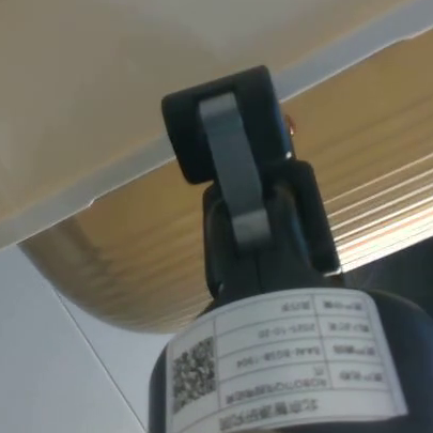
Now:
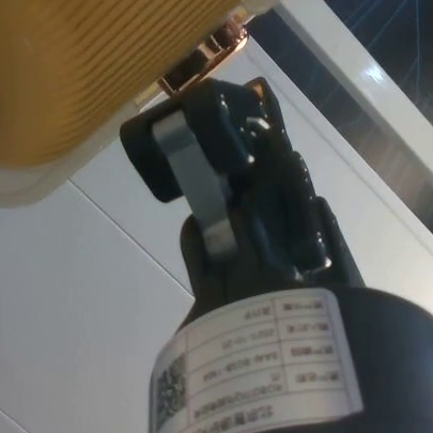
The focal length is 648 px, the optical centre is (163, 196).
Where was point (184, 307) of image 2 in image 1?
[119, 418]
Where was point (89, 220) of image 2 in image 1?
[53, 317]
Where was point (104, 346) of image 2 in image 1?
out of view
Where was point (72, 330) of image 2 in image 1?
[8, 422]
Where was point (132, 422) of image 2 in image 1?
out of view
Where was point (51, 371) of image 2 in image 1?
out of view
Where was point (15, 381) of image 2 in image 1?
out of view
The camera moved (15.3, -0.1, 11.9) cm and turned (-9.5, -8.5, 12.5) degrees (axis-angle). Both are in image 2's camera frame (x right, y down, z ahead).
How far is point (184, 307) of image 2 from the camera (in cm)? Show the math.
Match in image 1: (119, 418)
Lens distortion: small
With the camera's turn undone = (119, 418) rotated by (9.5, 8.5, -12.5) degrees = (251, 299)
Shift in x = 251 - 184 = 67 px
Pixels from centre = 251 - 163 = 88 px
Depth = (focal length × move right - pixels from centre × move ahead) / shift = (648 × 15.3 - 88 × 11.9) / 67 = (9914.4 - 1047.2) / 67 = 8867.2 / 67 = 132.3 cm
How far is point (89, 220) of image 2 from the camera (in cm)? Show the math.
Match in image 1: (53, 317)
Lens distortion: small
With the camera's turn undone = (53, 317) rotated by (9.5, 8.5, -12.5) degrees = (167, 218)
Shift in x = 167 - 89 = 78 px
Pixels from centre = 167 - 163 = 4 px
Depth = (focal length × move right - pixels from centre × move ahead) / shift = (648 × 15.3 - 4 × 11.9) / 78 = (9914.4 - 47.6) / 78 = 9866.8 / 78 = 126.5 cm
